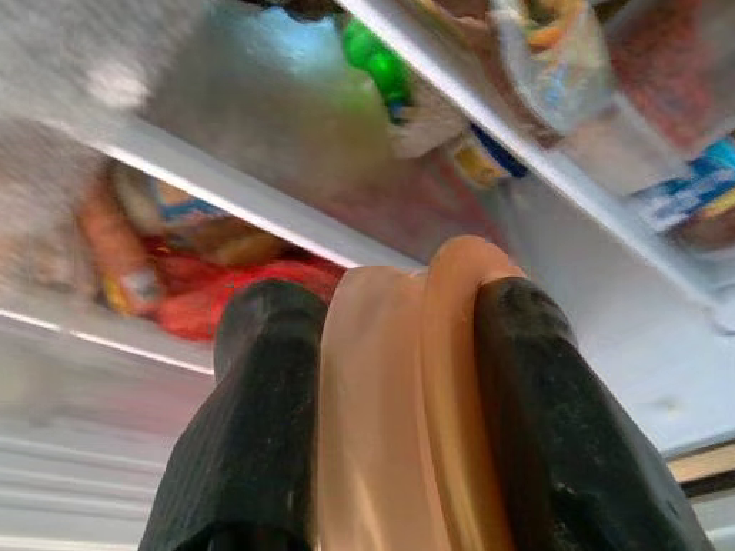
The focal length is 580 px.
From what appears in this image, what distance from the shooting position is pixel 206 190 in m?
0.35

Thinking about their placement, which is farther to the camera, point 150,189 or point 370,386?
point 150,189

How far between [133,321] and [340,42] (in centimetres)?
34.9

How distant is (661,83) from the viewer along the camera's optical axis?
0.33 m

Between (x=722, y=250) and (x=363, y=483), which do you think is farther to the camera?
(x=722, y=250)

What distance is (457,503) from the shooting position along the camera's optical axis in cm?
6.5

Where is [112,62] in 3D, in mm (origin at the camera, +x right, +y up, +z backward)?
(-108, 90, -244)

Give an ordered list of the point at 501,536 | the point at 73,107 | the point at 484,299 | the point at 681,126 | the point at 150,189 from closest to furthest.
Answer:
the point at 501,536 < the point at 484,299 < the point at 73,107 < the point at 681,126 < the point at 150,189

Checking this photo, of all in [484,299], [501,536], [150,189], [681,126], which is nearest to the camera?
[501,536]

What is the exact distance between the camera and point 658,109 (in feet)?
1.11

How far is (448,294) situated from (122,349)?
509mm

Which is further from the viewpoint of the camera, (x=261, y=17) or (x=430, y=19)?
(x=261, y=17)

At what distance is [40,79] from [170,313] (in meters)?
0.34

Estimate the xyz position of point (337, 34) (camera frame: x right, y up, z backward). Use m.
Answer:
(-0.031, 0.249, -0.607)

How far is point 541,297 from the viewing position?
8.6 centimetres

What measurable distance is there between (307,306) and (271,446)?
3.3 centimetres

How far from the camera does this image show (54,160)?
0.895ft

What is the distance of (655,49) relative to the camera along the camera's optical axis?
0.33 metres

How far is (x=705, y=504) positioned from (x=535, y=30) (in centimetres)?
42.4

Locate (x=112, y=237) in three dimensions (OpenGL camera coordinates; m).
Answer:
(-0.204, 0.030, -0.461)

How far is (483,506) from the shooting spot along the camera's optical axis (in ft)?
0.21

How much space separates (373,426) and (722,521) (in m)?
0.52

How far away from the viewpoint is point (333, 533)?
0.07 metres
